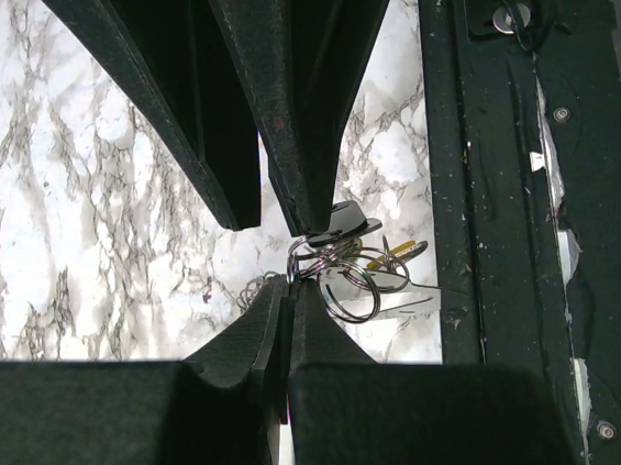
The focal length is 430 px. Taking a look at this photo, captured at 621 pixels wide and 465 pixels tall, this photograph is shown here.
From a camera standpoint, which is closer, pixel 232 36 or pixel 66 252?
pixel 232 36

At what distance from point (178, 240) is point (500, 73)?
0.33 m

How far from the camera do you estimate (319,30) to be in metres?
0.10

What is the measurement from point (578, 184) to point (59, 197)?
1.664ft

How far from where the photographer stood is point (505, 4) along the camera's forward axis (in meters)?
0.37

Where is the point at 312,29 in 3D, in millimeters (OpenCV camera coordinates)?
(1, -48, 101)

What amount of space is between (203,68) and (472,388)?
4.38 inches

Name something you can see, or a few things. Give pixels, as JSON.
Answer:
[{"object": "keyring", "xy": [344, 291]}]

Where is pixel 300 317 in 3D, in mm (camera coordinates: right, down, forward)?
(-2, 21, 106)

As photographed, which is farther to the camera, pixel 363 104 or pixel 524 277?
pixel 363 104

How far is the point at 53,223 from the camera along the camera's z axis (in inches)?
18.47

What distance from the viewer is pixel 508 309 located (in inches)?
13.20

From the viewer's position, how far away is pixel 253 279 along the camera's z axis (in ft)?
1.29

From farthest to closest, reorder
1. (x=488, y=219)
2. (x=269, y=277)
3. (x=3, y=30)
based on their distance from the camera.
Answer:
(x=3, y=30) → (x=269, y=277) → (x=488, y=219)

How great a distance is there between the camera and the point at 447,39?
39.8 centimetres

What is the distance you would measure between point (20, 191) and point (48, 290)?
0.419ft

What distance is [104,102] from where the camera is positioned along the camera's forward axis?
482mm

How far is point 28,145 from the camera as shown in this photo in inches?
19.76
